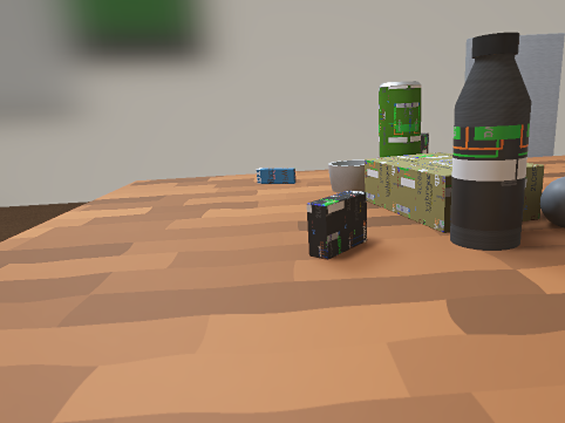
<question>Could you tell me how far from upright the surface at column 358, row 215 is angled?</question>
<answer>0°.</answer>
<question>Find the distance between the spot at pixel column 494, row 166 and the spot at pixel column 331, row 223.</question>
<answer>119 millimetres.</answer>
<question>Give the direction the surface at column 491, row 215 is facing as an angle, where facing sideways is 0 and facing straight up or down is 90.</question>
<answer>0°.</answer>
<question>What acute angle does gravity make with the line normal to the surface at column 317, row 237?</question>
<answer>90°.</answer>
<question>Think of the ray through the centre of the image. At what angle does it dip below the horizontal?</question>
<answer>13°.</answer>
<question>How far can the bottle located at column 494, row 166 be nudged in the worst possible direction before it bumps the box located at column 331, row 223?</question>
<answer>65 millimetres.</answer>
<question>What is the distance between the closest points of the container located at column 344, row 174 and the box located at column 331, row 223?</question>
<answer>198 millimetres.</answer>
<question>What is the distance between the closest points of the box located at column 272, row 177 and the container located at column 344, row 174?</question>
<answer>76 millimetres.</answer>
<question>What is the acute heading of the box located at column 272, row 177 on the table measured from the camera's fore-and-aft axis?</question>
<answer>69°.</answer>
